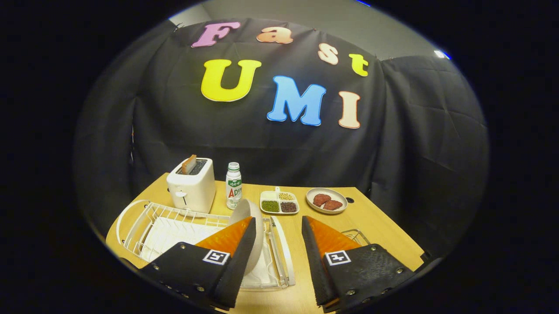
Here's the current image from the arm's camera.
What's the z-distance of the small bottle seen at (233, 185) from the camera?
431 millimeters

What's the z-distance of the white toaster seen at (192, 185) from the camera?
337 millimeters

What's the z-distance of the wooden table seen at (371, 218) from the camera?
489 millimeters

What's the z-distance of the surface at (359, 174) from the camera?
926 millimeters

What's the z-distance of the surface at (255, 57) from the camera?
592 millimeters

